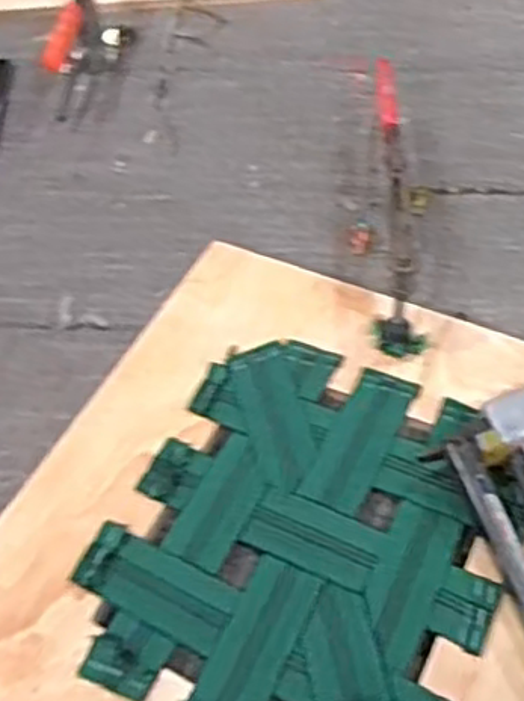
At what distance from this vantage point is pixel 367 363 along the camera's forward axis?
0.701m

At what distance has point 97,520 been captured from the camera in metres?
0.646

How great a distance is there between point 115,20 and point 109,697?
0.750 metres

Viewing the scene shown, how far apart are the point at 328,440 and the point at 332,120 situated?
1.258 ft

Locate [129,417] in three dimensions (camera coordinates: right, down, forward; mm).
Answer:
(-98, 48, 689)

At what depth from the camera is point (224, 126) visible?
90.2 cm

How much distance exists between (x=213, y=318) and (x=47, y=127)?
336 millimetres

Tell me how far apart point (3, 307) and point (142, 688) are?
1.179 ft

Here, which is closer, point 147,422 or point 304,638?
point 304,638

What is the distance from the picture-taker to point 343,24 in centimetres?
99.0

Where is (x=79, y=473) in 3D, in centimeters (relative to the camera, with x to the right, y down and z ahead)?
(-13.0, 8.6, 66.6)

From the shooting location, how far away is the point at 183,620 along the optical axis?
0.603 metres

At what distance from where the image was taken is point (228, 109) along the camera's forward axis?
0.917 metres

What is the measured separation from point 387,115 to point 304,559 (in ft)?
1.288

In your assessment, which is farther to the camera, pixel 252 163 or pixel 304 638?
pixel 252 163

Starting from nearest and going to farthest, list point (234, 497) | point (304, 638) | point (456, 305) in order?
point (304, 638) → point (234, 497) → point (456, 305)

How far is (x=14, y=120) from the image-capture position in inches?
36.95

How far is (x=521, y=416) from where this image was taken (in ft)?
2.030

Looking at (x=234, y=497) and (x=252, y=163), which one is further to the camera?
(x=252, y=163)

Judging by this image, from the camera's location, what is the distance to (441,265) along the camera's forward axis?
769mm

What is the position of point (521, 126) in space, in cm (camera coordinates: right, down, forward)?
(25.8, -22.3, 85.8)

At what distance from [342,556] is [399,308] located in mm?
189

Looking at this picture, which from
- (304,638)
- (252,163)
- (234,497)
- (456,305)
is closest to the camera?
(304,638)
